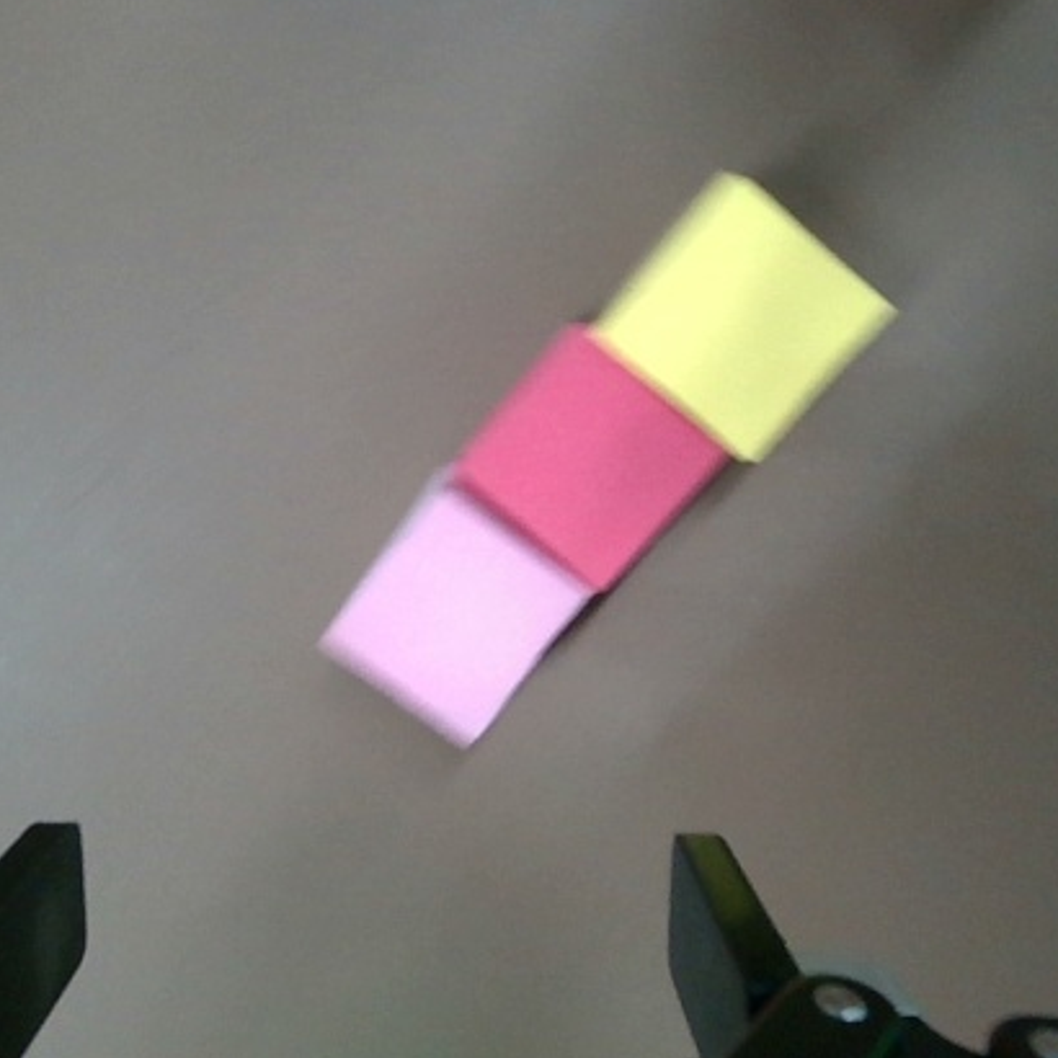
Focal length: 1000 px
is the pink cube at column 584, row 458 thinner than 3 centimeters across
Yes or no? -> no
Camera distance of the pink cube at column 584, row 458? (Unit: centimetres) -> From where the picture was taken, the pink cube at column 584, row 458 is about 30.8 centimeters away.
